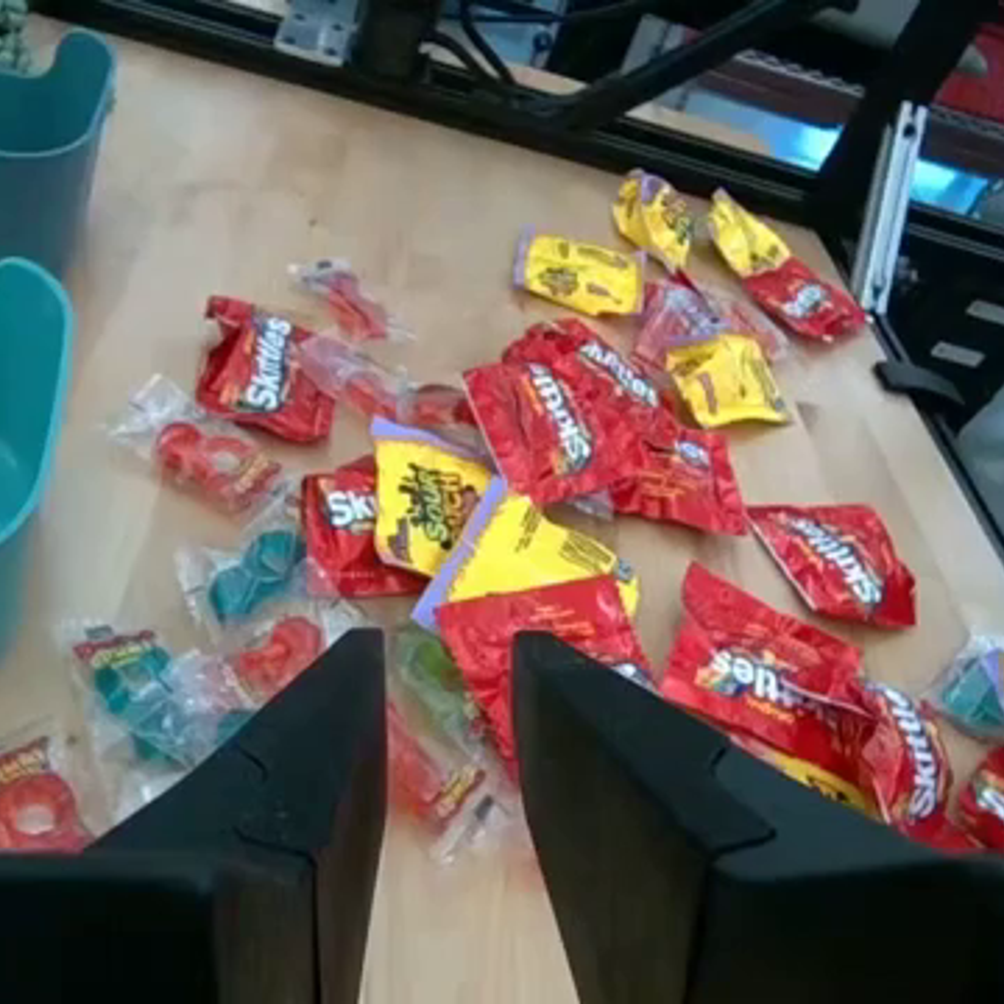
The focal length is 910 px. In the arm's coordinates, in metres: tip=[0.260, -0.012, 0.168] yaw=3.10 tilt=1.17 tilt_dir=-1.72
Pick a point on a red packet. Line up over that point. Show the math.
Red packet: at (829, 542)
Going straight down, the gripper lands: below the picture
Gap right in the picture ≈ 0.244 m
Gap up in the picture ≈ 0.227 m
Picture right, in the arm's axes = (cos(yaw), sin(yaw)) = (cos(3.10), sin(3.10)) = (-0.999, 0.042)
Picture up, in the arm's axes = (-sin(yaw), cos(yaw)) = (-0.042, -0.999)
Move = gap right · picture right + gap up · picture up = 0.244 · (-0.999, 0.042) + 0.227 · (-0.042, -0.999) = (-0.253, -0.217) m
Target = tip + move = (0.260, -0.012) + (-0.253, -0.217) = (0.007, -0.229) m
Length of the move = √((-0.253)² + (-0.217)²) = 0.333 m
Lined up to begin with (within 0.02 m)? 0.333 ≥ 0.02, so no
